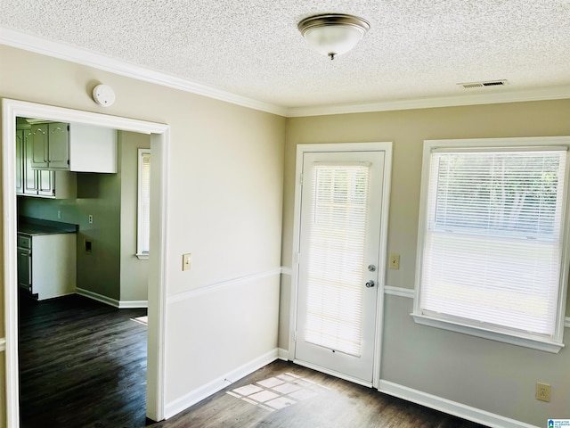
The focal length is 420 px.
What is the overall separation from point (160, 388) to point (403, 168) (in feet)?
8.20

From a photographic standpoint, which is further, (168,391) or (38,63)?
(168,391)

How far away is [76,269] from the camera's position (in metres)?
5.87

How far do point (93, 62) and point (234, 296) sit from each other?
6.88 feet

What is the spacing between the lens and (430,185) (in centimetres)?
324

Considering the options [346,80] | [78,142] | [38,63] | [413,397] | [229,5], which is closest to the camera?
[229,5]

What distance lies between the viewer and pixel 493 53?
212cm

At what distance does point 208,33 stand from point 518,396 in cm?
313

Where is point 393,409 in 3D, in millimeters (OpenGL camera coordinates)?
(848, -1531, -3254)

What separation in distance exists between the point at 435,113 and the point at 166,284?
2396 millimetres

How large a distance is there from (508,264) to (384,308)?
104cm

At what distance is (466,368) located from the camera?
3154mm

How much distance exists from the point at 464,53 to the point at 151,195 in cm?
213

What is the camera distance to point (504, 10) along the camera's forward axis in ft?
5.22

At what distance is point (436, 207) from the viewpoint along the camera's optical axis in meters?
3.23

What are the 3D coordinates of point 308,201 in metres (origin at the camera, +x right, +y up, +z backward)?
(0.22, 0.12, -3.88)

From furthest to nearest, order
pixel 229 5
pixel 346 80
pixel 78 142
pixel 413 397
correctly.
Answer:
pixel 78 142 → pixel 413 397 → pixel 346 80 → pixel 229 5

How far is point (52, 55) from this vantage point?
7.27 feet

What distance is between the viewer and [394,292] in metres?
3.45

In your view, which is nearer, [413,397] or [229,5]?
[229,5]

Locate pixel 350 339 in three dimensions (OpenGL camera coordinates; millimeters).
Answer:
(584, -1116, -3703)

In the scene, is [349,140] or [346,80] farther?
[349,140]

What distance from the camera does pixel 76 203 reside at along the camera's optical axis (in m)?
5.77
